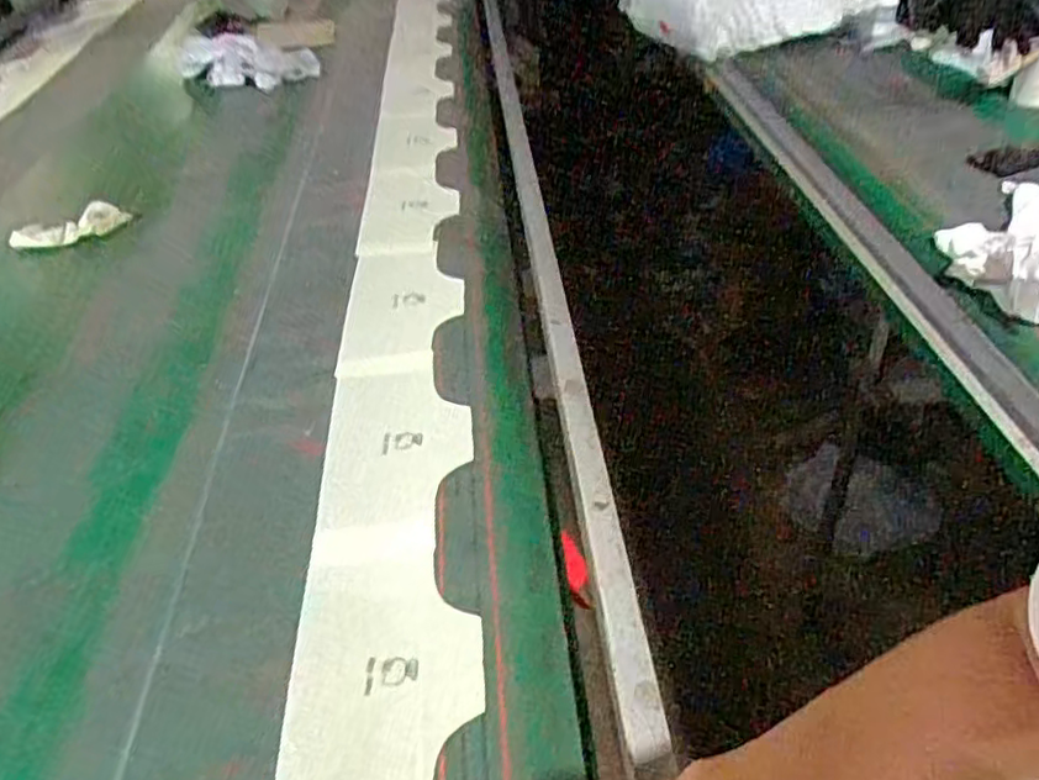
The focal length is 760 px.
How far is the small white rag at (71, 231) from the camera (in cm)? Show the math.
Opposite edges: (12, 249), (121, 209)
Physical size ≈ 17.2 cm
Size in the image = √((121 - 12)² + (249 - 209)²) = 116 px
Distance = focal length · physical size / size in the image = 760 · 17.2 / 116 = 112.7 cm
